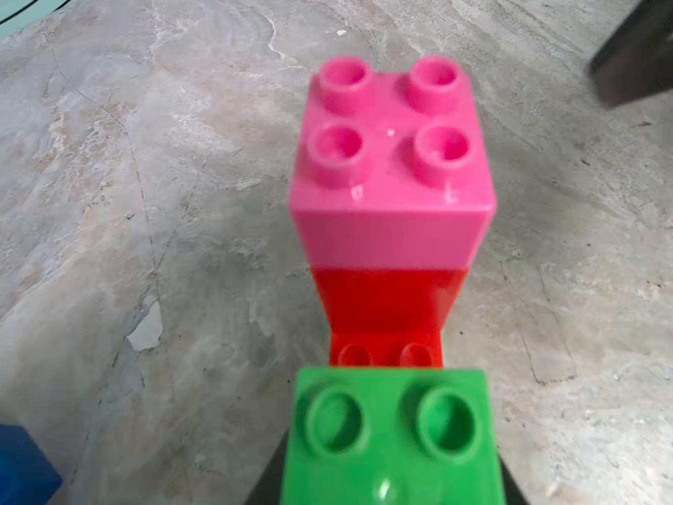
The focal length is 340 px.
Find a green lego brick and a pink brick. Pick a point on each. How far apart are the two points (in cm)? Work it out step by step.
Green lego brick: at (393, 438), depth ≈ 5.2 cm
Pink brick: at (393, 198), depth ≈ 5.3 cm
Offset in the image plane ≈ 3.4 cm
Depth offset = 5.3 − 5.2 = 0.1 cm
Distance = √(offset in the image plane² + depth offset²) = √(3.4² + 0.1²) = 3.4 cm
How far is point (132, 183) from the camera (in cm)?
20.3
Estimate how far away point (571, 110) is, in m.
0.231
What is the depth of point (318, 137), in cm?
5.5
